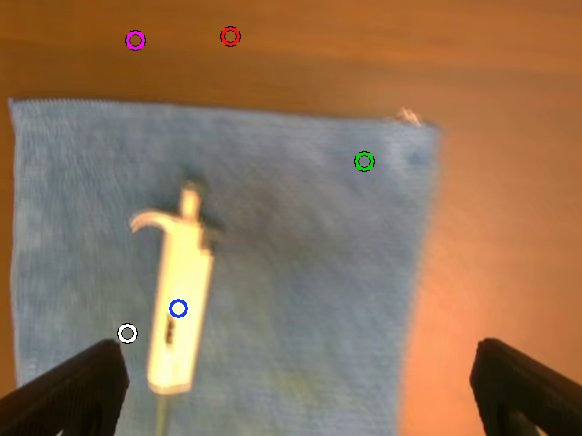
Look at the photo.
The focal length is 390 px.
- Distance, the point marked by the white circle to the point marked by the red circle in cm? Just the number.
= 23
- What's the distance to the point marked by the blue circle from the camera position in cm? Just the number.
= 27
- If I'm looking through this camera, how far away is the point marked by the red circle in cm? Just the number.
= 27
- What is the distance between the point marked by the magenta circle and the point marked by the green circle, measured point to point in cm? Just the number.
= 18
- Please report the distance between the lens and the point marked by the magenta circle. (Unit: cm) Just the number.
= 27
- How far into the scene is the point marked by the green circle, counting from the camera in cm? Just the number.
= 27
